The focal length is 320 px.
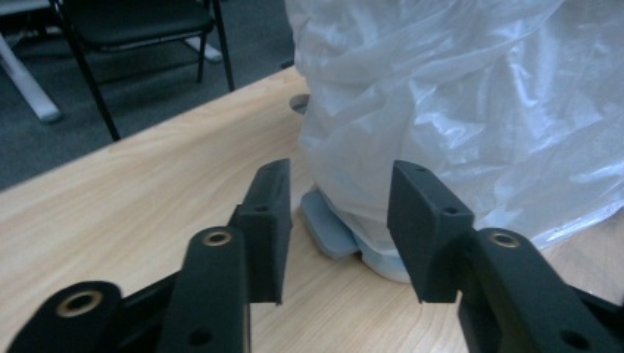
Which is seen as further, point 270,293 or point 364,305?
point 364,305

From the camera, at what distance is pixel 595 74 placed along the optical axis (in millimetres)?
109

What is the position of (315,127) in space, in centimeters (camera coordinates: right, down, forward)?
(0.3, -3.0, 19.6)

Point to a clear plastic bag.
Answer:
(456, 103)

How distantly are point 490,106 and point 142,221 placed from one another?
0.289 m

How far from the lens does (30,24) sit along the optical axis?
4.742ft

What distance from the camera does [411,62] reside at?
130mm

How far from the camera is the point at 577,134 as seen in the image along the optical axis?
0.408 feet

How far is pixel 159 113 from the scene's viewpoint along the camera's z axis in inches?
48.81

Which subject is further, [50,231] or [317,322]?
[50,231]

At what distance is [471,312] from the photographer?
70mm

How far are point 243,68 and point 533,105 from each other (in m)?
1.508

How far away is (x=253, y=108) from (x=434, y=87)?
321 millimetres

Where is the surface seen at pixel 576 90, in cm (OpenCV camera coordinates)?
(9.6, -3.1, 11.4)

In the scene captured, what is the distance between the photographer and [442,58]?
123 mm

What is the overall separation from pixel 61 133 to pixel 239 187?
45.34 inches

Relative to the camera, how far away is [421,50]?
127mm

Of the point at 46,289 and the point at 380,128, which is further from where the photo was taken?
the point at 46,289
